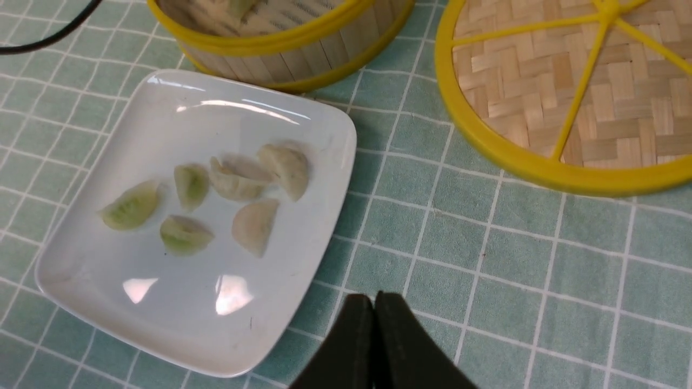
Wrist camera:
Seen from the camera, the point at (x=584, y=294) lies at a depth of 34.3 cm.
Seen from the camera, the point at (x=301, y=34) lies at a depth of 39.5 cm.
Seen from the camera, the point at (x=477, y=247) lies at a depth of 37.1 cm.
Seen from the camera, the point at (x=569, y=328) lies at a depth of 33.8 cm.
